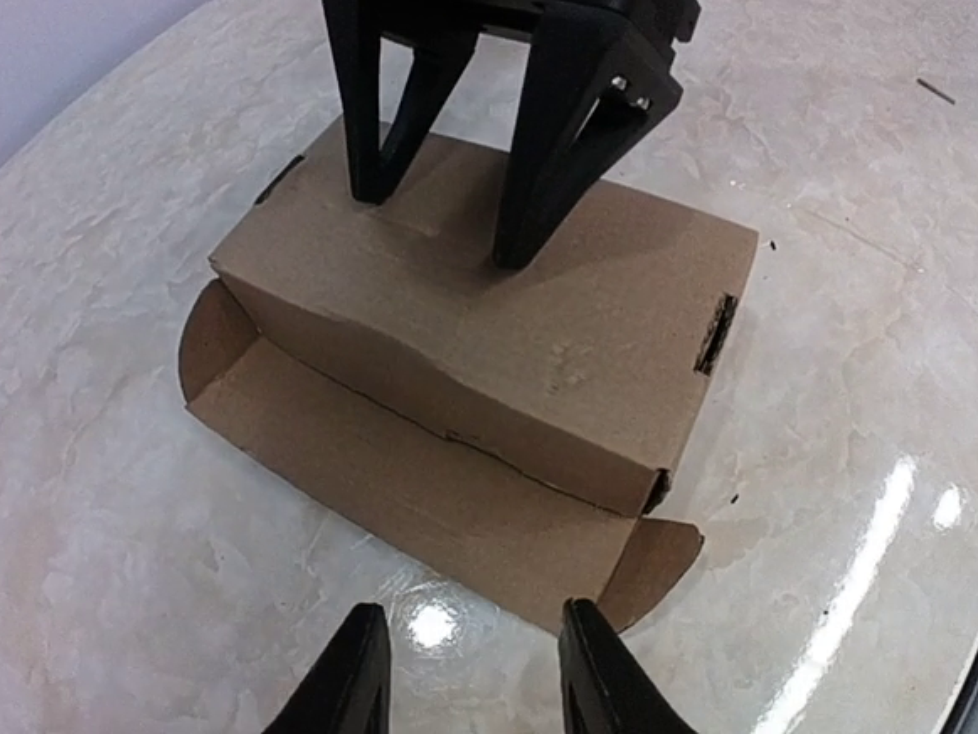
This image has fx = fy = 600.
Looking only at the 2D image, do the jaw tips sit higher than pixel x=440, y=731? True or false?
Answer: True
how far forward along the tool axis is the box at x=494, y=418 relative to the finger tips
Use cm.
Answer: 8.6 cm
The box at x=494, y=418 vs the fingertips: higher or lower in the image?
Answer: Higher
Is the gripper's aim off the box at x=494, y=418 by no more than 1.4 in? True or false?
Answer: True
